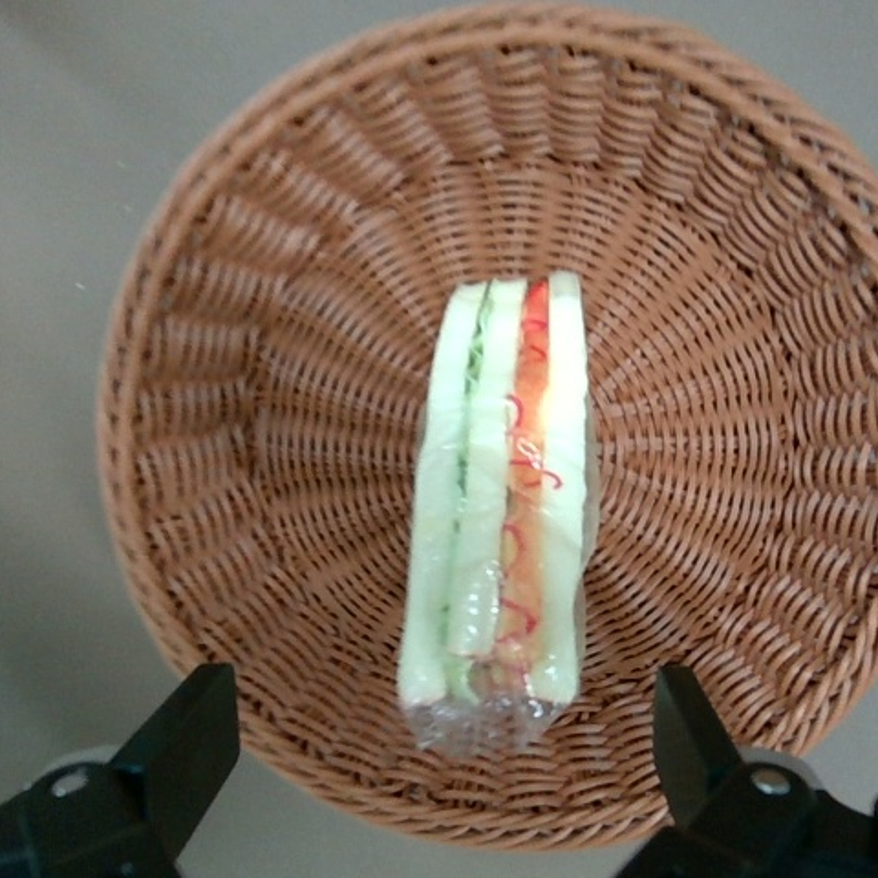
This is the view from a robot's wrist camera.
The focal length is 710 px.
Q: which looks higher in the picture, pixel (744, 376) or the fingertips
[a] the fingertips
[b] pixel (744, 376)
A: b
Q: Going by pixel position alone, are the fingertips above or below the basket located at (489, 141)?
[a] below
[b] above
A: a
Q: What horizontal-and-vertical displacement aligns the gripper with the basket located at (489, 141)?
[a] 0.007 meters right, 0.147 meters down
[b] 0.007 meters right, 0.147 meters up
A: b
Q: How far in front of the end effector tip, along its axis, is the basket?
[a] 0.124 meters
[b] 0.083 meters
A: a
